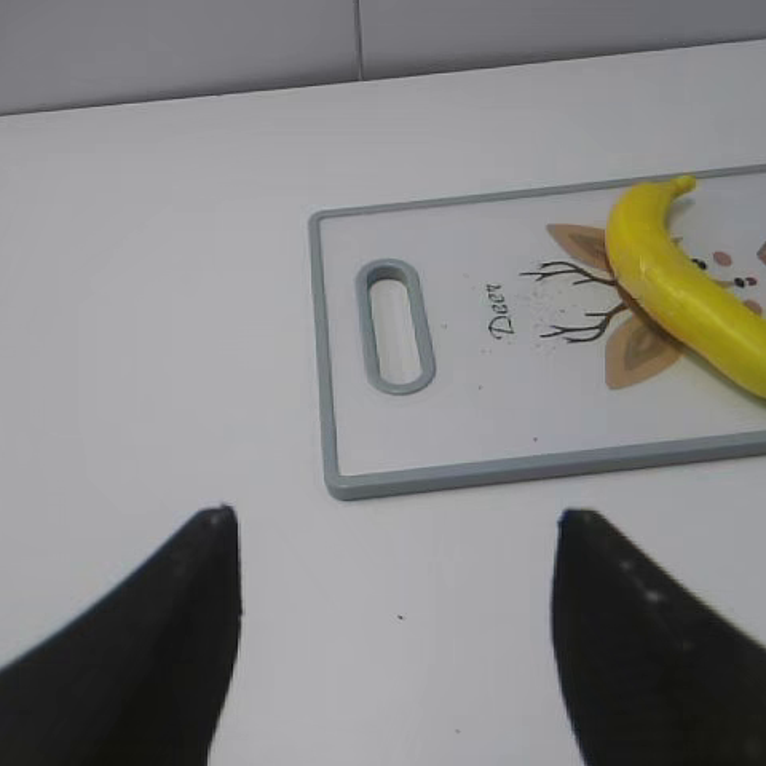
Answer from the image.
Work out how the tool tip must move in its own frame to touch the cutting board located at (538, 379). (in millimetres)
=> Go 83 millimeters right, 90 millimeters down and 302 millimeters forward.
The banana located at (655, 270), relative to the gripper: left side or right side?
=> I'm going with right.
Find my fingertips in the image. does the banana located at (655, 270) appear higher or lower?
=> In the image, the banana located at (655, 270) appears higher than the fingertips.
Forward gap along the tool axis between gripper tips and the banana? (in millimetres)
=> 333 millimeters in the pointing direction.
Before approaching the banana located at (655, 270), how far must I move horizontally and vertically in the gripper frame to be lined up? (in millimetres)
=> In the gripper's own frame, pointing the fingers straight at the banana located at (655, 270) calls for a shift of 150 millimeters right and 36 millimeters down.
